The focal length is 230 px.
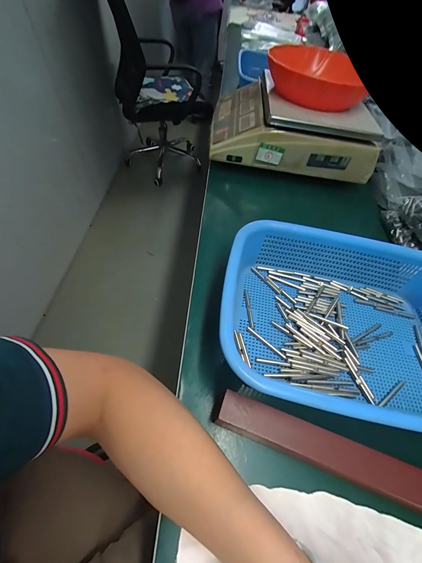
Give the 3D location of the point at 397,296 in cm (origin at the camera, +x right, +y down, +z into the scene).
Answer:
(26.4, 2.1, 33.3)

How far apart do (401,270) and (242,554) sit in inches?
13.41

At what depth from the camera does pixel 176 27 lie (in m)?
1.673

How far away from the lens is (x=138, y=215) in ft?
4.984

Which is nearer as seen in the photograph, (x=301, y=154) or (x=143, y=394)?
(x=143, y=394)

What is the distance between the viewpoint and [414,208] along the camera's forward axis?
38.2 centimetres

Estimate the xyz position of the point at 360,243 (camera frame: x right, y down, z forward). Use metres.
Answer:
(0.190, -0.048, 0.298)

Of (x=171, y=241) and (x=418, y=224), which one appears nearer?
(x=418, y=224)

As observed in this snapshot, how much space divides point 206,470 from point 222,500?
0.065ft

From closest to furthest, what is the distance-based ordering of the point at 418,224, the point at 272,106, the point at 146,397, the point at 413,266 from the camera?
the point at 146,397
the point at 413,266
the point at 418,224
the point at 272,106

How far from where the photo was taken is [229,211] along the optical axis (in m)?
0.458

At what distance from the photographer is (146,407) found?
19.0 cm

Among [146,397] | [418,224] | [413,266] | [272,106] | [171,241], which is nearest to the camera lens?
[146,397]

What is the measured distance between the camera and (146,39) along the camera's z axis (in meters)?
1.111

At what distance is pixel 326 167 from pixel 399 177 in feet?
0.415

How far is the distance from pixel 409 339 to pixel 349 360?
100 mm

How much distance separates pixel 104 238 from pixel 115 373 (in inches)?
55.52

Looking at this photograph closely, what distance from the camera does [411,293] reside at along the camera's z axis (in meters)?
0.323

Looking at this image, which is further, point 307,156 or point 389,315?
point 307,156

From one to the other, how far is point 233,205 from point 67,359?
395mm

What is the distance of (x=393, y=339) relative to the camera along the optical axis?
29.7 cm

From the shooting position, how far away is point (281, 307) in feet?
1.008

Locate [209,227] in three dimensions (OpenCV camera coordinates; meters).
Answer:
(-0.003, -0.088, 0.386)
